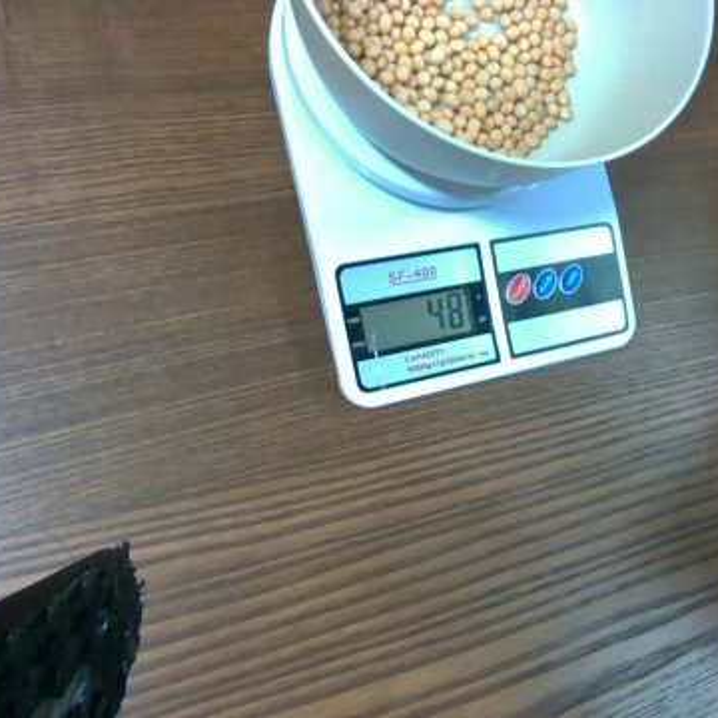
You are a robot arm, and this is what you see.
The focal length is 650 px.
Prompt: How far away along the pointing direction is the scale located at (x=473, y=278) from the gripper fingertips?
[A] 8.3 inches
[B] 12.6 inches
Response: A

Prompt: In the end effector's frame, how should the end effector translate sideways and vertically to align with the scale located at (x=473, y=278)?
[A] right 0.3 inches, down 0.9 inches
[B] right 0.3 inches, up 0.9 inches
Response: A

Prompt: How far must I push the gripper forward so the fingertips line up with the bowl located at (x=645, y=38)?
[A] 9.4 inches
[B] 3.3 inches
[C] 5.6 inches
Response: A

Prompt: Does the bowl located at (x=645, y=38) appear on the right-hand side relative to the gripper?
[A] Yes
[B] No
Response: A

